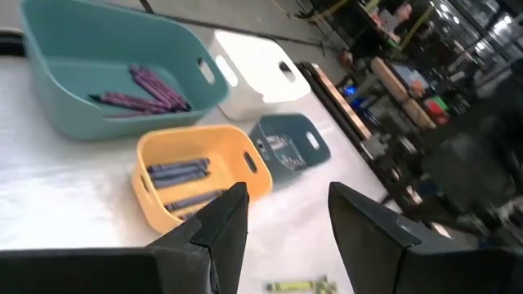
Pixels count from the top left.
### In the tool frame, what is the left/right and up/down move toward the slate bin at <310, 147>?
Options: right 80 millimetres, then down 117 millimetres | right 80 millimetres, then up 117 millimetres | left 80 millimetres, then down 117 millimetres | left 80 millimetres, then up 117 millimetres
right 80 millimetres, then down 117 millimetres

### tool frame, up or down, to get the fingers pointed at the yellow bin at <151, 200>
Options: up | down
down

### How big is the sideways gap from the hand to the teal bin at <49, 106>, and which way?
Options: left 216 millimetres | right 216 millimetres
left 216 millimetres

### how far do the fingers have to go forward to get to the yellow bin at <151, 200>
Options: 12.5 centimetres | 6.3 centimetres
12.5 centimetres

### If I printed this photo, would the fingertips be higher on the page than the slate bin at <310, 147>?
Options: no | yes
no

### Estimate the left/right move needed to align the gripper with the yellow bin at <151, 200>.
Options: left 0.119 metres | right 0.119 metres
left 0.119 metres

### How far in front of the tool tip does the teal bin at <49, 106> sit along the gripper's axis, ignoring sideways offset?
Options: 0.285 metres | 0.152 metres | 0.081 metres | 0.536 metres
0.152 metres

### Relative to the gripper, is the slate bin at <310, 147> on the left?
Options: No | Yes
No

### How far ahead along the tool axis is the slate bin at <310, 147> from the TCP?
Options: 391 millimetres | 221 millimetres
391 millimetres

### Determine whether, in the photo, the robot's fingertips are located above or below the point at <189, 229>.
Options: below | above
above

